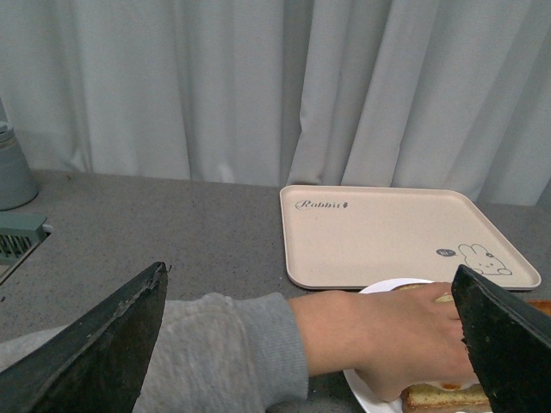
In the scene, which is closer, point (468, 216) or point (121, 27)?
point (121, 27)

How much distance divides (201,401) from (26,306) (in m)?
0.33

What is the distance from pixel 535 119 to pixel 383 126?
27.8 cm

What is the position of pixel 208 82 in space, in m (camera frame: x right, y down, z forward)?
(-0.113, -0.220, 0.580)

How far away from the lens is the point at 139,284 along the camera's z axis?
86mm

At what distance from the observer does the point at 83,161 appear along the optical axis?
689 mm

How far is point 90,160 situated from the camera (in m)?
0.68

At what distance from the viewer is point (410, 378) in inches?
10.20

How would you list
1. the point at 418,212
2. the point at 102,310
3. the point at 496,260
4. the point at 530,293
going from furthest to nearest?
the point at 418,212
the point at 496,260
the point at 530,293
the point at 102,310

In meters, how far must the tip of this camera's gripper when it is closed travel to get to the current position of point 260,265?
0.40

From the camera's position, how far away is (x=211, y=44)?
1.790 feet

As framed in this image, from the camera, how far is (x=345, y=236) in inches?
22.26

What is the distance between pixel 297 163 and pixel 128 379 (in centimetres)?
59.3

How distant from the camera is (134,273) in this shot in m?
0.47

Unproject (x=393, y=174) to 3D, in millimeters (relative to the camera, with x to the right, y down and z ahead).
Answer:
(234, -74, 678)

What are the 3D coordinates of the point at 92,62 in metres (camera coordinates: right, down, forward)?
(-0.303, -0.248, 0.565)

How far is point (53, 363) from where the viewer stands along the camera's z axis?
62 millimetres

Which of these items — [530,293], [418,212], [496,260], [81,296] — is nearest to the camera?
[81,296]

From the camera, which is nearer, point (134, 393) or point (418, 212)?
point (134, 393)

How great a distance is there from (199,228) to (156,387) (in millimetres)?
374

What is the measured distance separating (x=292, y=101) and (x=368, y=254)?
0.959 ft

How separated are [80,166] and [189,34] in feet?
1.16

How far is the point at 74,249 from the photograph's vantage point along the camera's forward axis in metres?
0.50

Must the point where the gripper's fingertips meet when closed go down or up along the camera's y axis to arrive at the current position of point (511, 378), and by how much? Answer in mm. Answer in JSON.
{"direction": "down", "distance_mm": 20}

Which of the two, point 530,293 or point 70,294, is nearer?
point 70,294

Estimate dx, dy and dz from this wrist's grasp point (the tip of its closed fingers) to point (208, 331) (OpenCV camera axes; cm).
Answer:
(-5.3, 5.9, 11.9)

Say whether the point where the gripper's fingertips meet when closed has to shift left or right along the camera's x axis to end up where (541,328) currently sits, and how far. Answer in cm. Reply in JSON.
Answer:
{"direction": "right", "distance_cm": 4.6}
